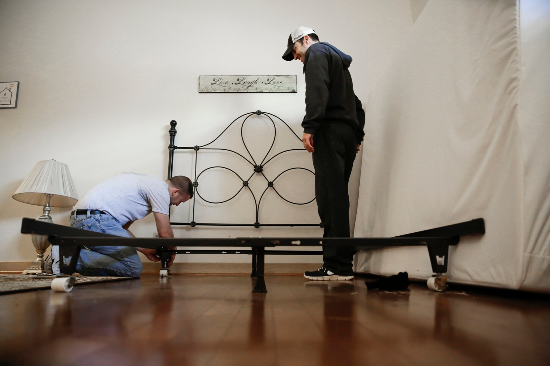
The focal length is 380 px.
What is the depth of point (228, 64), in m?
3.396
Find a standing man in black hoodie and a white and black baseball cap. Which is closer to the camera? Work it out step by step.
Standing man in black hoodie: at (329, 139), depth ≈ 228.0 cm
White and black baseball cap: at (293, 39), depth ≈ 256.1 cm
Compare the depths: 228.0 < 256.1
Closer: standing man in black hoodie
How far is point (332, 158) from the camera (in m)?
2.262
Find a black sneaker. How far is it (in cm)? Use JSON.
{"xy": [325, 275], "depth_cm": 219.9}
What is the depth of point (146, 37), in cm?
345.3
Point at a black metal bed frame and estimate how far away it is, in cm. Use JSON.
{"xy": [255, 245], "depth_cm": 152.8}
